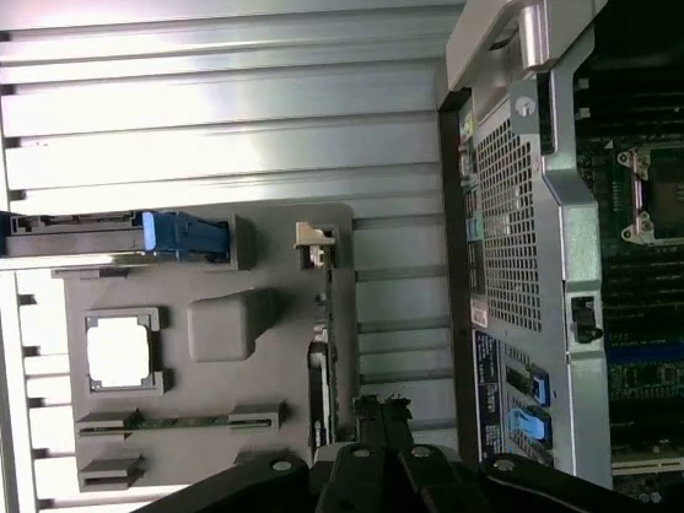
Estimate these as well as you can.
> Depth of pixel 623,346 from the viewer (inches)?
Somewhere near 13.7 in.
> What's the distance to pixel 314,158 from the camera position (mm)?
Looks like 372 mm.
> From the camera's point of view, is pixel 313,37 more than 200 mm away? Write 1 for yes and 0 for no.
1
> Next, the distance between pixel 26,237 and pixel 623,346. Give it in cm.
Close to 37.9 cm.
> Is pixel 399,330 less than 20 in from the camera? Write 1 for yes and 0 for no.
1
